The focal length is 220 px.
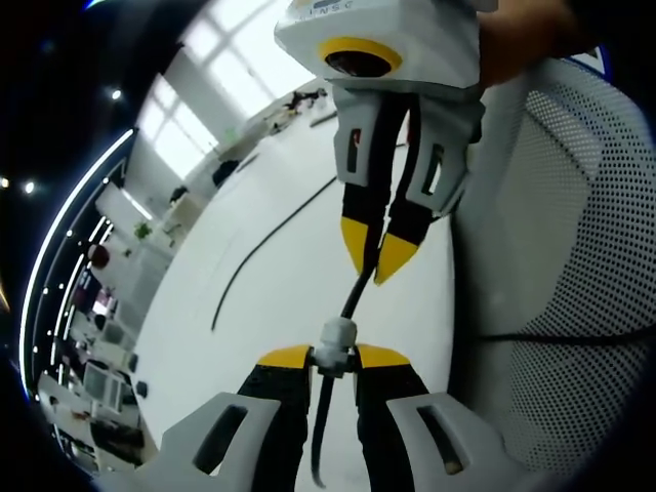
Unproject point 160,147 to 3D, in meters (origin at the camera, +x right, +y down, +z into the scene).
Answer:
(-3.059, -1.796, 2.650)

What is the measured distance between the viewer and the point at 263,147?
1264 millimetres

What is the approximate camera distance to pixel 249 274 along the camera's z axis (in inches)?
17.47

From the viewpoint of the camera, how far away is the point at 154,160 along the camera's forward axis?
2878mm

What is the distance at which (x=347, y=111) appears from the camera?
0.11 metres

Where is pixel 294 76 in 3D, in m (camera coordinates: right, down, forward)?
(-0.396, -1.827, 1.758)

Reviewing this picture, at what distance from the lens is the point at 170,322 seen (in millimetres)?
536

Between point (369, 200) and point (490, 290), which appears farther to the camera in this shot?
point (490, 290)

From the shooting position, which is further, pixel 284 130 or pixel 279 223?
pixel 284 130

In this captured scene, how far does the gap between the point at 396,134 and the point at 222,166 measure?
1.60 metres

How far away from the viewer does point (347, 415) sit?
7.40 inches

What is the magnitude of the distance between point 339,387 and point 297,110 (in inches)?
63.82

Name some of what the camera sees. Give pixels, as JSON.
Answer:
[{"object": "cable gland", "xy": [335, 341]}]

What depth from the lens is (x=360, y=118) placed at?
0.10 meters

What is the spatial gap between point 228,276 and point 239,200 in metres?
0.42

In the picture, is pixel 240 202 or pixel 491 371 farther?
pixel 240 202

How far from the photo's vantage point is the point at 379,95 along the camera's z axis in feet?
0.30

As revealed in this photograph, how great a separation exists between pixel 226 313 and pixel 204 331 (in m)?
0.09
